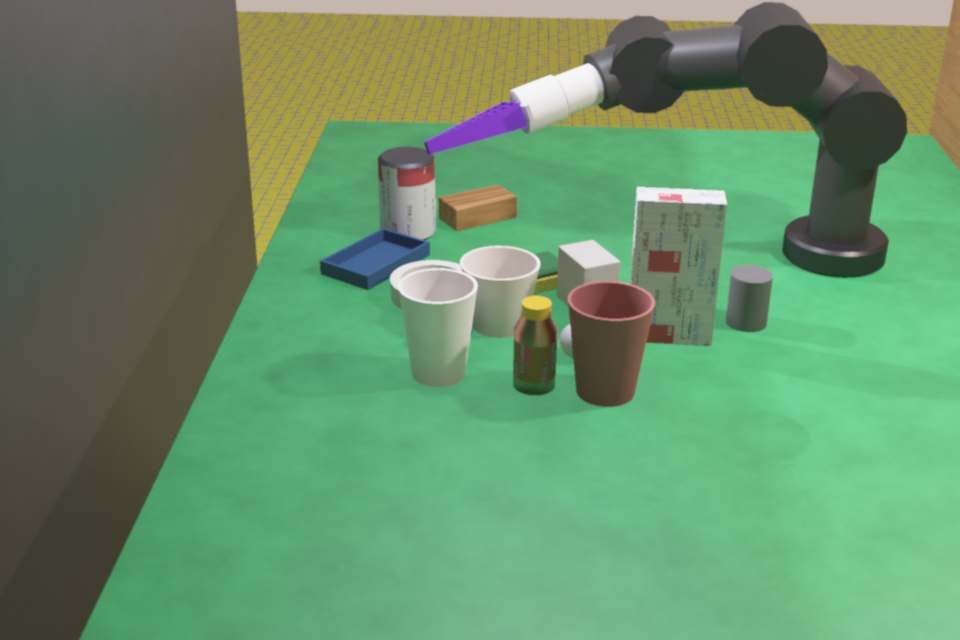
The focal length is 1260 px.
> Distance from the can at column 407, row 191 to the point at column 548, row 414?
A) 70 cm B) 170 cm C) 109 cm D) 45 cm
D)
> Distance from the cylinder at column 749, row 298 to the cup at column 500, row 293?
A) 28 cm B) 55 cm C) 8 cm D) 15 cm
A)
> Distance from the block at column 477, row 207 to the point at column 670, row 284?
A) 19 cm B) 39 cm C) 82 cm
B)
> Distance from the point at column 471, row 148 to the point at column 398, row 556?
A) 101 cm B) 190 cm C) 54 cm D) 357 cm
A)
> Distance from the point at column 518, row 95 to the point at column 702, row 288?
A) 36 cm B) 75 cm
A)
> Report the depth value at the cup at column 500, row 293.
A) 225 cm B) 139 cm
B)
